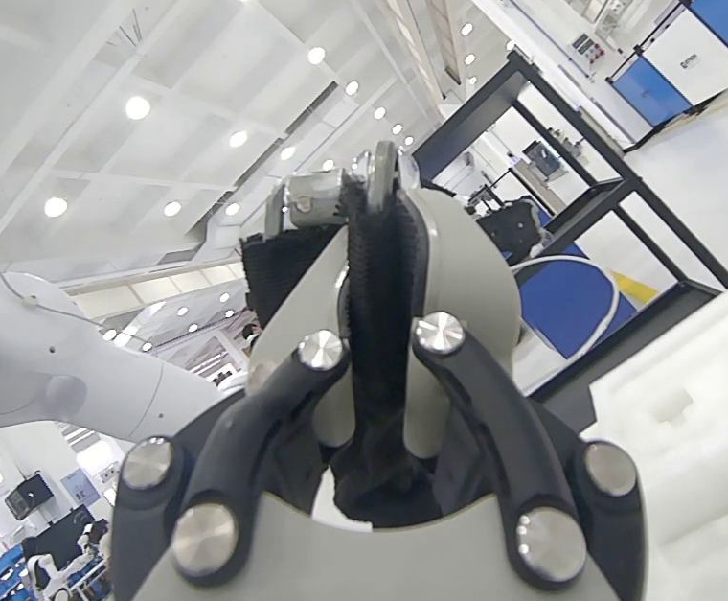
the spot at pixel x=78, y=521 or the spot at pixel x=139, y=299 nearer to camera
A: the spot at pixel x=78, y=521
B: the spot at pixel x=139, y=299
A
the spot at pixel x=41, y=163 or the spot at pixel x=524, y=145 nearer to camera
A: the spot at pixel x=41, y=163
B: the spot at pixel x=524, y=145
A
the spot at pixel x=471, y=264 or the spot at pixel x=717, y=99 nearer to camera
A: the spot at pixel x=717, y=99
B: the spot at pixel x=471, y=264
B
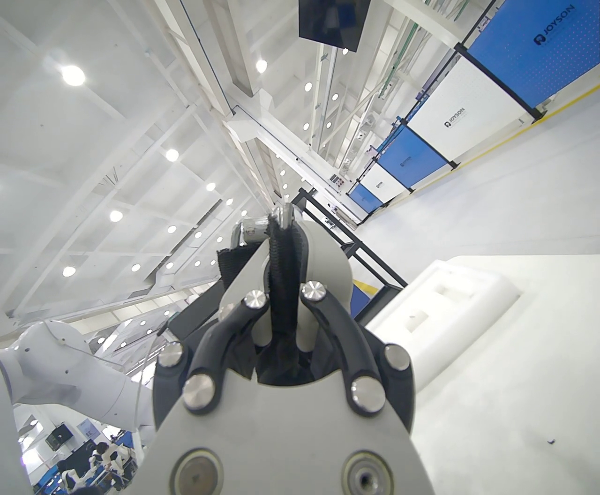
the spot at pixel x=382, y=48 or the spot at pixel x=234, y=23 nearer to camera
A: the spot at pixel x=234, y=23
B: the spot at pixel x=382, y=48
A
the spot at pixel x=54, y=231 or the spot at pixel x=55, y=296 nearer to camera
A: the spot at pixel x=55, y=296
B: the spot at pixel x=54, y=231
B
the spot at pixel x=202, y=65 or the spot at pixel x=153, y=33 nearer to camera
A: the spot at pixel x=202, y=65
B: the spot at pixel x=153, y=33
B
